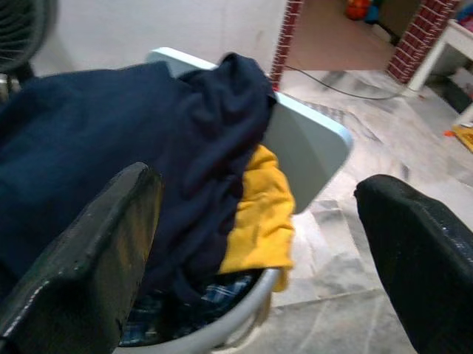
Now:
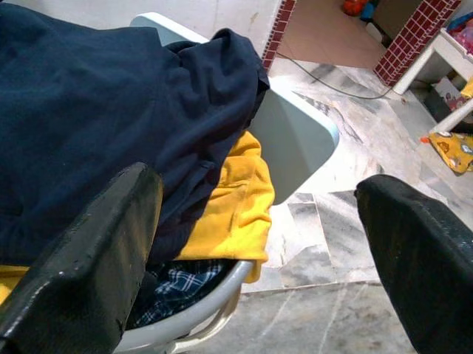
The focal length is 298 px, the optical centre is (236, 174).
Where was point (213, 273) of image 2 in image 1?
[243, 283]
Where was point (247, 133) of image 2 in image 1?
[261, 147]
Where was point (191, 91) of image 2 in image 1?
[206, 114]
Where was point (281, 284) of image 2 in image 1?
[315, 294]
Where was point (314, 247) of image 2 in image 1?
[344, 254]
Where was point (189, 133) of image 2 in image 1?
[207, 153]
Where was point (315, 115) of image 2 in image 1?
[325, 122]
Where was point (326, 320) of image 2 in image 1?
[365, 329]
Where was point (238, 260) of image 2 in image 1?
[264, 269]
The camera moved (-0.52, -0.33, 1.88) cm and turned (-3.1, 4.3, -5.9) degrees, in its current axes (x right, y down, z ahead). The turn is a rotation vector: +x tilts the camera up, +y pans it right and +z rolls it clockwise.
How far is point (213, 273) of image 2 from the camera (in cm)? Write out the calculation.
Same point in image 1: (243, 283)
Lens distortion: small
Corrected for the turn = (243, 283) rotated by (3.1, -4.3, 5.9) degrees = (210, 264)
Disparity in y = 264 - 273 = -9 px, too small to triangulate
Depth by eye ~ 31.8 cm
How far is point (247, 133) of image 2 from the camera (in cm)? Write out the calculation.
Same point in image 1: (261, 147)
Lens distortion: small
Corrected for the turn = (261, 147) rotated by (3.1, -4.3, 5.9) degrees = (242, 132)
Disparity in x = 242 - 247 = -5 px, too small to triangulate
Depth by eye ~ 39.4 cm
